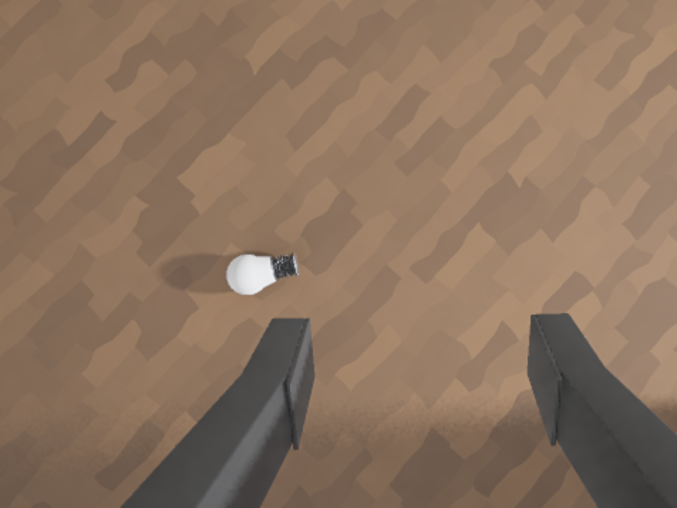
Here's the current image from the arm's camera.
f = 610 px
Relative to where the jaws point in the wrist view, the spot at pixel (x=619, y=34) is 7.5 cm up.
The bulb is positioned to the gripper's left.
To center the spot at pixel (x=235, y=145) on the tool axis, the gripper moves 9.0 cm left and 2.4 cm up.
Relative to the gripper, the spot at pixel (x=619, y=34) is on the right.
The approach depth from the fingertips to the bulb is about 11.0 cm.
The spot at pixel (x=521, y=282) sits 14.5 cm from the gripper's fingertips.
In the pointing direction, the distance still to close between the jaws and the spot at pixel (x=619, y=34) is 18.8 cm.
The spot at pixel (x=235, y=145) lies ahead of the gripper tips, along the gripper axis, by 15.4 cm.
